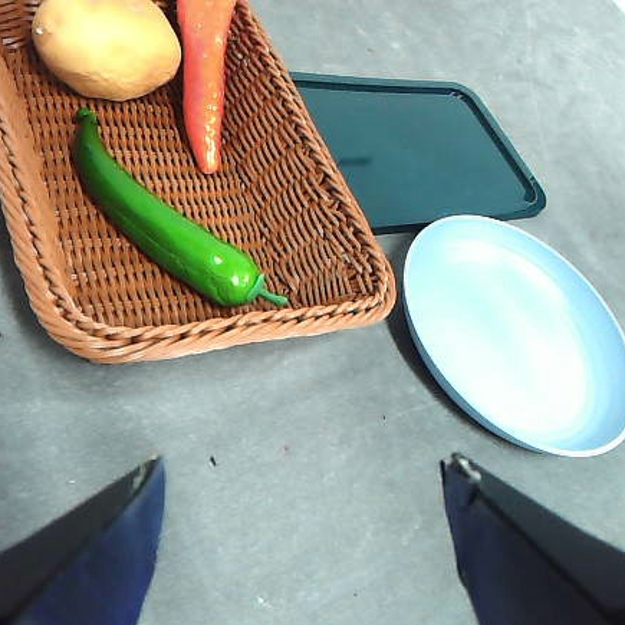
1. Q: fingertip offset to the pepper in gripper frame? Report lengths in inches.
left by 3.0, up by 0.3 and forward by 9.3
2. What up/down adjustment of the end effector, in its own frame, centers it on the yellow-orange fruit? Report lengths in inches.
up by 4.0
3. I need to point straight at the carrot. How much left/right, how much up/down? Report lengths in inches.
left by 2.5 and up by 3.5
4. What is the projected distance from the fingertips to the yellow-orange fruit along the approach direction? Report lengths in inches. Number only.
11.7
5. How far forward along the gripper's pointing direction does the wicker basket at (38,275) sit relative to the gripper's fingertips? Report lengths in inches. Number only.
6.3
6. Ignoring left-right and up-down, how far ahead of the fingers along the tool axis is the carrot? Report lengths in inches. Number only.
13.2
